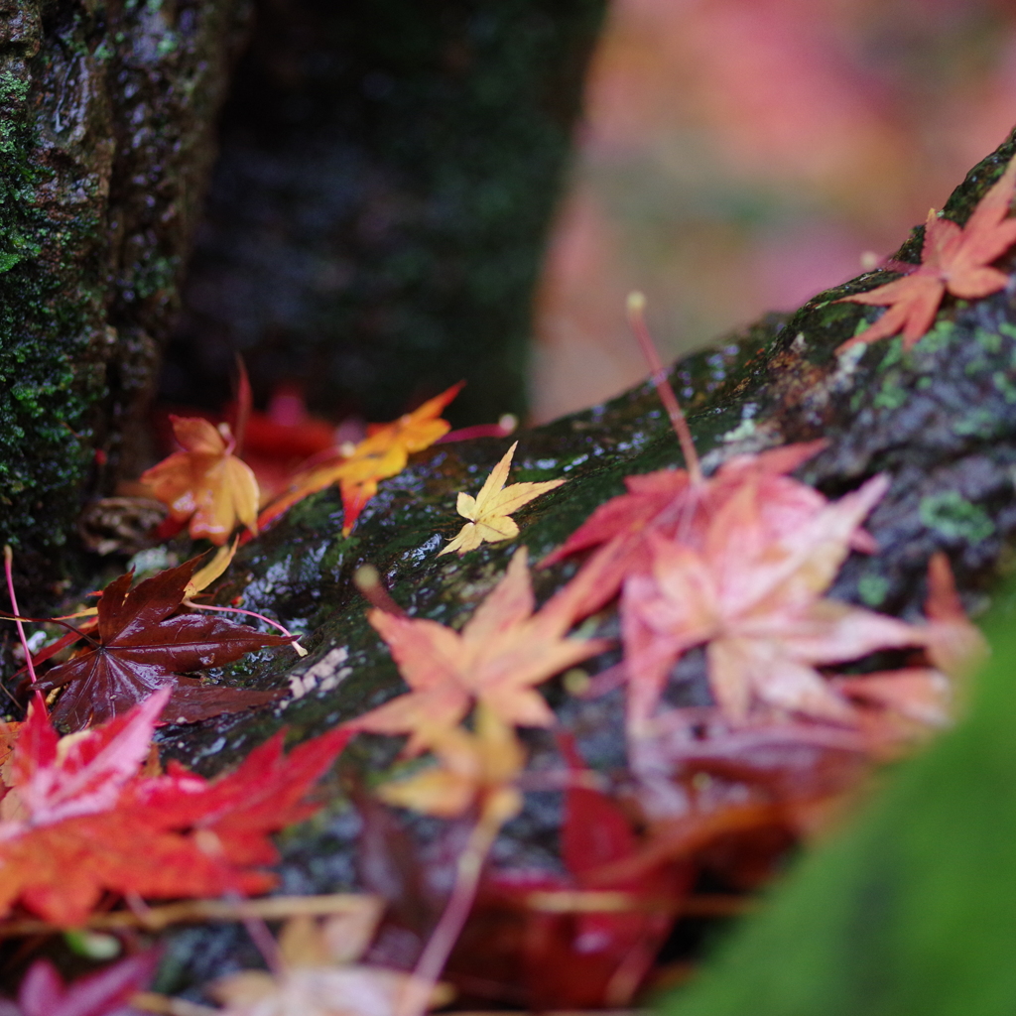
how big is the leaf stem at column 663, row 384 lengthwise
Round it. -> The estimate for the length of the leaf stem at column 663, row 384 is 4 centimetres.
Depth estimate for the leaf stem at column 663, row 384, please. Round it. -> The leaf stem at column 663, row 384 has a depth from the camera of 23 centimetres.
